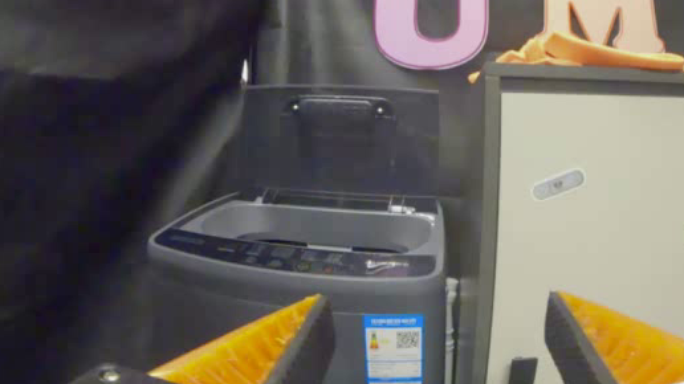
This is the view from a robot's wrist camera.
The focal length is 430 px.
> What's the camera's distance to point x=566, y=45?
About 14.3 inches
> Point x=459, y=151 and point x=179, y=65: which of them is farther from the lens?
Point x=459, y=151
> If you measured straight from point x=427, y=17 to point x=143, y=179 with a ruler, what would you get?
About 27.6 inches
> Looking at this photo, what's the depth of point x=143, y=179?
About 28.6 inches
